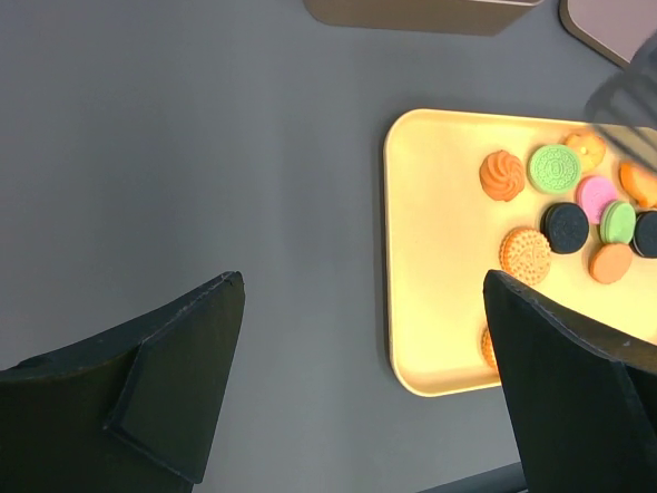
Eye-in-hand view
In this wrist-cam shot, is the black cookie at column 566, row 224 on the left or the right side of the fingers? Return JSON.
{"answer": "right"}
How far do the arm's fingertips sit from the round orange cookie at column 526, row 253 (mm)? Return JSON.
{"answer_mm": 254}
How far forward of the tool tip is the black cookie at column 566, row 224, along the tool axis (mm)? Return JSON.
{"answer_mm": 163}
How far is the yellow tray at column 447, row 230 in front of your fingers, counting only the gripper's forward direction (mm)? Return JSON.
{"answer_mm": 142}
